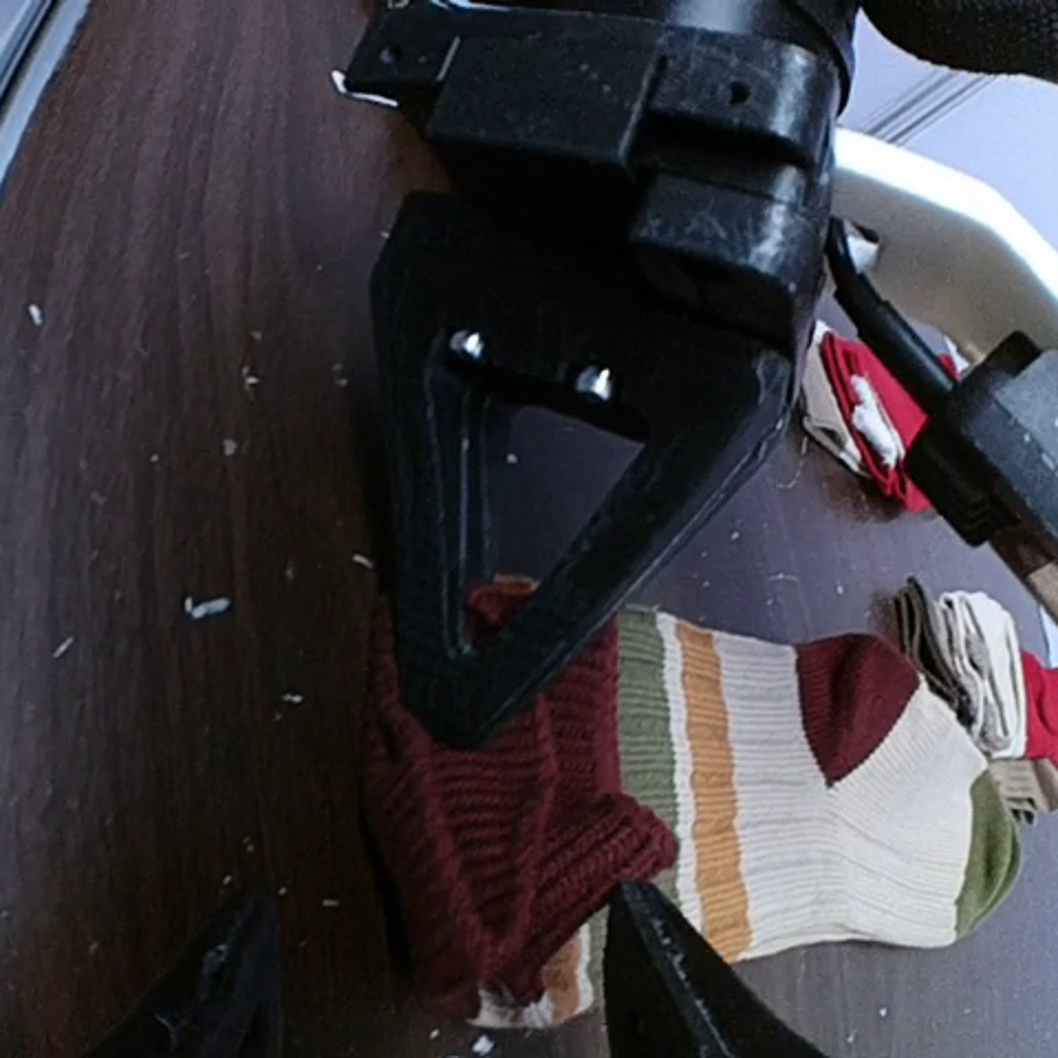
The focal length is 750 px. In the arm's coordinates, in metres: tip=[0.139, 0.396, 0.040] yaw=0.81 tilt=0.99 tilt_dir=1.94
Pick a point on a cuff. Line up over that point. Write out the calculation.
Cuff: at (490, 816)
Going straight down, the gripper lands at: (342, 913)
Offset right in the picture ~ 0.014 m
Offset up in the picture ~ 0.016 m
Picture right, in the arm's axes = (cos(yaw), sin(yaw)) = (cos(0.81), sin(0.81)) = (0.689, 0.724)
Picture up, in the arm's axes = (-sin(yaw), cos(yaw)) = (-0.724, 0.689)
Move = offset right * picture right + offset up * picture up = 0.014 * (0.689, 0.724) + 0.016 * (-0.724, 0.689) = (-0.002, 0.021) m
Target = tip + move = (0.139, 0.396) + (-0.002, 0.021) = (0.137, 0.417) m
Length of the move = sqrt((-0.002)**2 + 0.021**2) = 0.021 m
Lined up before the move (within 0.02 m)? 0.021 >= 0.02, so no
